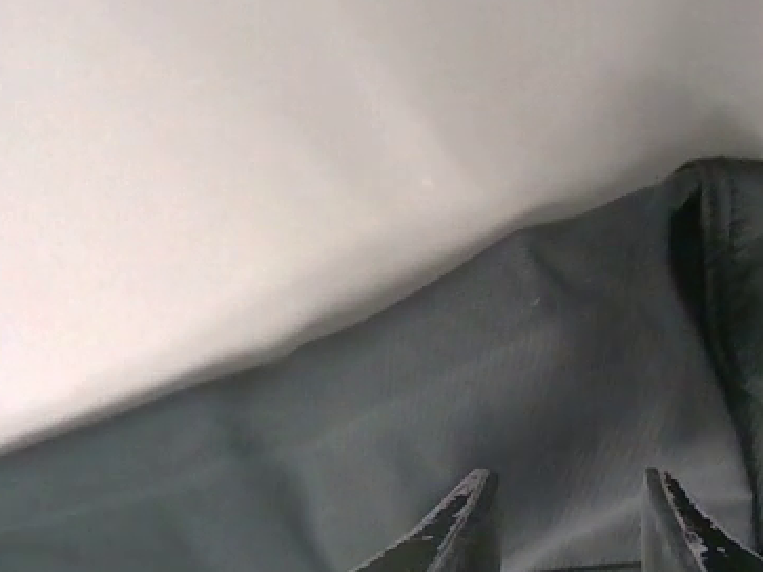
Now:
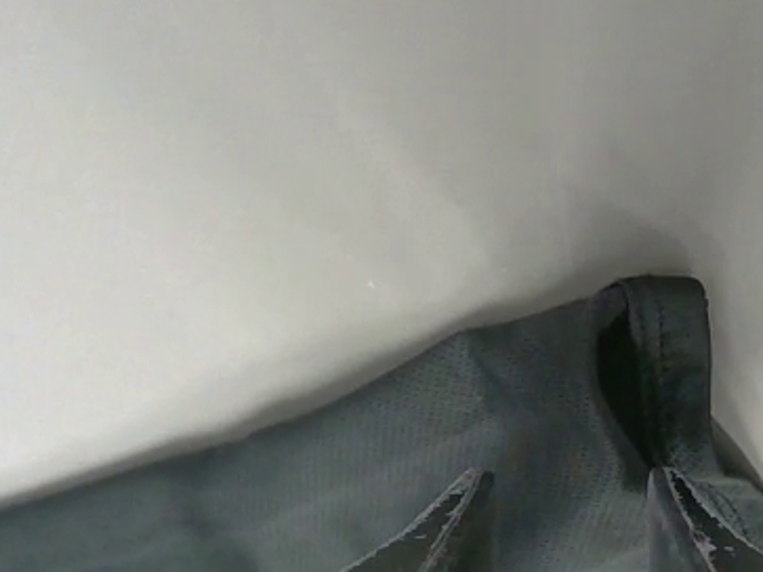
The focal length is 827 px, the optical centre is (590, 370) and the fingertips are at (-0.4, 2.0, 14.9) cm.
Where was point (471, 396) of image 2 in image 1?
[529, 298]
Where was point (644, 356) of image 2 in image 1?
[712, 247]
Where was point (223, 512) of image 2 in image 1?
[268, 433]
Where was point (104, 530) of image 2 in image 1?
[148, 457]
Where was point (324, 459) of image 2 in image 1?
[373, 373]
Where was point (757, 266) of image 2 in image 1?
out of view
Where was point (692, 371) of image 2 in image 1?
[762, 263]
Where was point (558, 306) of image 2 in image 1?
[623, 196]
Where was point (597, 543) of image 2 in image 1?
[656, 451]
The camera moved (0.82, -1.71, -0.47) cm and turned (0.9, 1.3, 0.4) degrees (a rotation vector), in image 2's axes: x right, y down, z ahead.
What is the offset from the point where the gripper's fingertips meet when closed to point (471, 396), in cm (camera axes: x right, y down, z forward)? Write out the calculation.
Match in image 1: (529, 298)
Lens distortion: small
Corrected for the turn = (529, 298) rotated by (-0.9, -1.3, -0.4) degrees = (510, 311)
Shift in y = 311 - 396 = -85 px
Pixels from centre = 311 - 370 = -59 px
Depth = (focal length * move down - pixels from centre * move ahead) / shift = (827 * (-1.71) - (-59) * (-0.47)) / (-85) = (-1414.17 - 27.73) / (-85) = -1441.9 / (-85) = 17.0 cm
Right of the camera = (x - centre x) * depth / focal length = (471 - 590) * 17.0 / 827 = -2.4 cm
Down from the camera = (y - centre y) * depth / focal length = (396 - 370) * 17.0 / 827 = 0.5 cm
From the fingertips = (right, down, depth) - fingertips = (-2.4, 0.5, 17.0) - (-0.4, 2.0, 14.9) = (-2.0, -1.5, 2.1) cm
Between the fingers? no
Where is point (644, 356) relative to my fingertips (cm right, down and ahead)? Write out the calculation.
Match in image 1: (712, 247)
Lens distortion: small
Corrected for the turn = (712, 247) rotated by (-0.9, -1.3, -0.4) degrees = (692, 260)
Shift in y = 260 - 356 = -96 px
Pixels from centre = 260 - 370 = -110 px
Depth = (focal length * move down - pixels from centre * move ahead) / shift = (827 * (-1.71) - (-110) * (-0.47)) / (-96) = (-1414.17 - 51.7) / (-96) = -1465.87 / (-96) = 15.3 cm
Right of the camera = (x - centre x) * depth / focal length = (644 - 590) * 15.3 / 827 = 1.0 cm
Down from the camera = (y - centre y) * depth / focal length = (356 - 370) * 15.3 / 827 = -0.3 cm
From the fingertips = (right, down, depth) - fingertips = (1.0, -0.3, 15.3) - (-0.4, 2.0, 14.9) = (1.4, -2.3, 0.4) cm
Between the fingers? no
